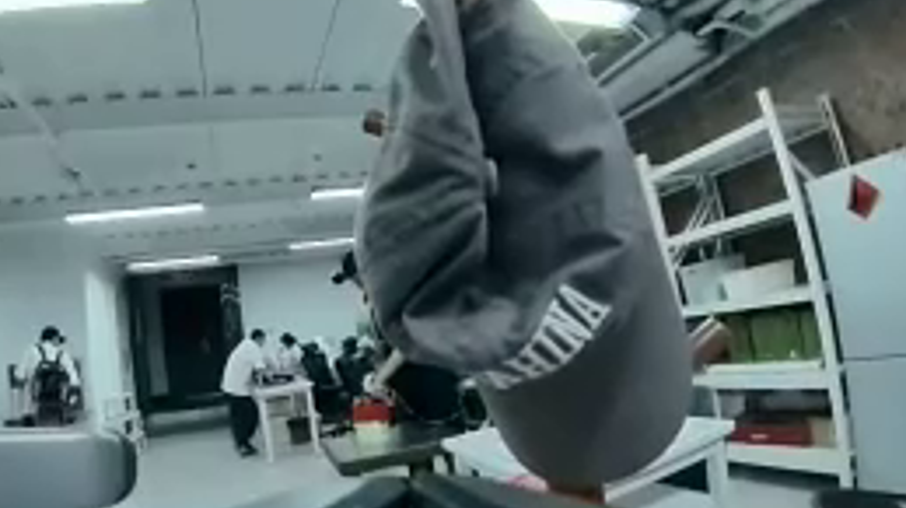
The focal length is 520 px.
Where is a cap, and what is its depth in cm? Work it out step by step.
Position in the image: (505, 246)
Edge pixels: (361, 275), (637, 186)
Span in the image = √((637 - 361)² + (275 - 186)²) = 290 px
Physical span ≈ 12.4 cm
Depth = focal length · physical span / span in the image = 520 · 12.4 / 290 = 22.2 cm
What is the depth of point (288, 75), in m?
3.102
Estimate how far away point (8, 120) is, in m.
2.738
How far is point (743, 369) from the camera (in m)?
2.470
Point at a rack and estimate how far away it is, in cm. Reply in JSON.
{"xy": [778, 152], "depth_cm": 206.4}
